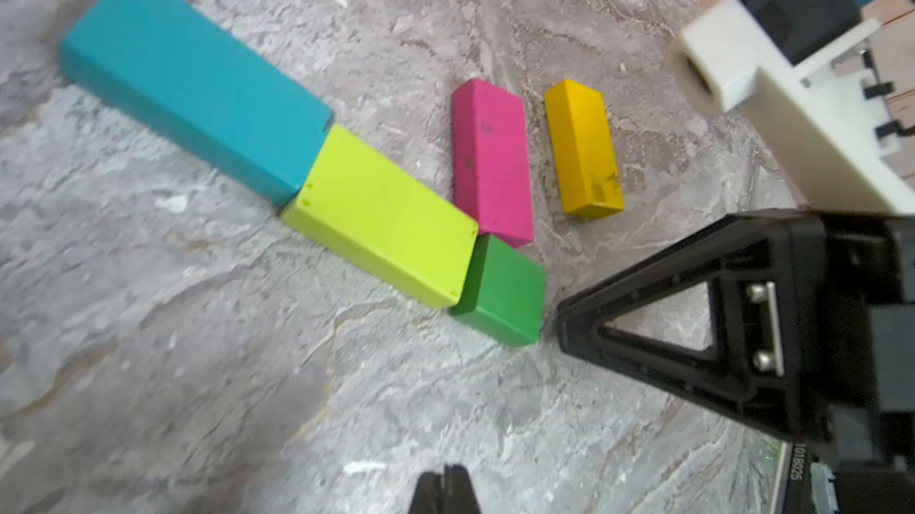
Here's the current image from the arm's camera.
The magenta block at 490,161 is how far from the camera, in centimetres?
17.5 cm
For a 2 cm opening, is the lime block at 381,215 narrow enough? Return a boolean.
False
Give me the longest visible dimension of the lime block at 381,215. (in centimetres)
5.8 cm
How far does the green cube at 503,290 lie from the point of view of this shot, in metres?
0.161 m
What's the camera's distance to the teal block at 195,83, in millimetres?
116 mm
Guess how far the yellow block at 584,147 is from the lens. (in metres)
0.214 m
